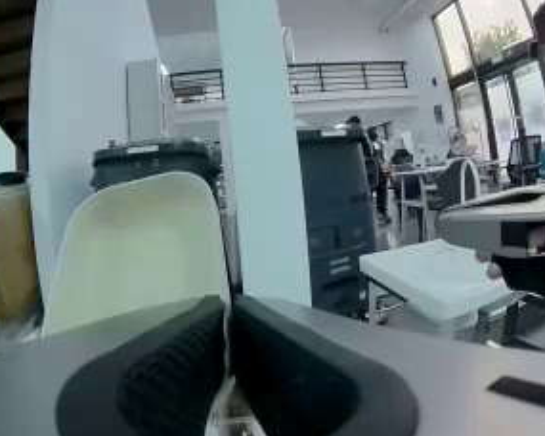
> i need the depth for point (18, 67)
~1.61 metres
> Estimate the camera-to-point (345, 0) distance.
~5.15 metres
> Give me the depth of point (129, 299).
~0.13 metres
